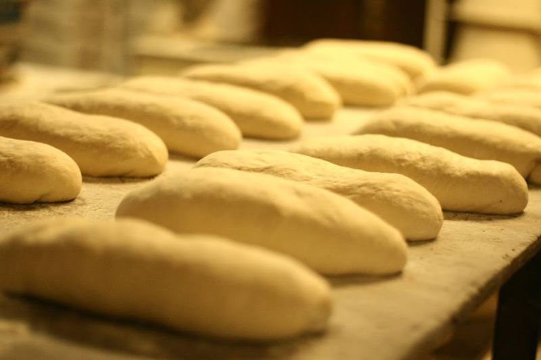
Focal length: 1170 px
The bread dough loaf located at (272, 218) sits 1022mm from the camera.
